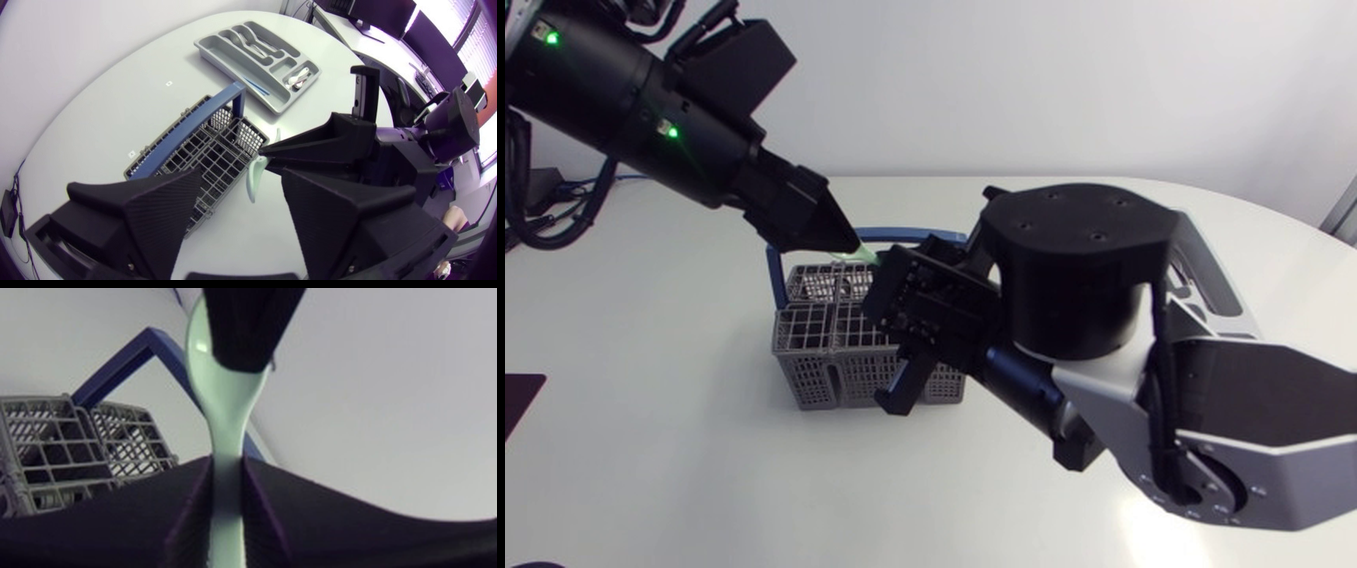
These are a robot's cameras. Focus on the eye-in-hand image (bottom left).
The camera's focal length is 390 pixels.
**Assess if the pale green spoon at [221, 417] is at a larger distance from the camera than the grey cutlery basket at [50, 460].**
nope

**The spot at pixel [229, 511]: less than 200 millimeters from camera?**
yep

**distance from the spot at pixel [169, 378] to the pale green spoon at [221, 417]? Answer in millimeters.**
roughly 579 millimeters

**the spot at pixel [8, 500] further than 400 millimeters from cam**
nope

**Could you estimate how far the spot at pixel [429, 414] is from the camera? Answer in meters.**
roughly 0.649 meters

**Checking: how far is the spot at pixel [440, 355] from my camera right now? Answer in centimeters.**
roughly 63.5 centimeters

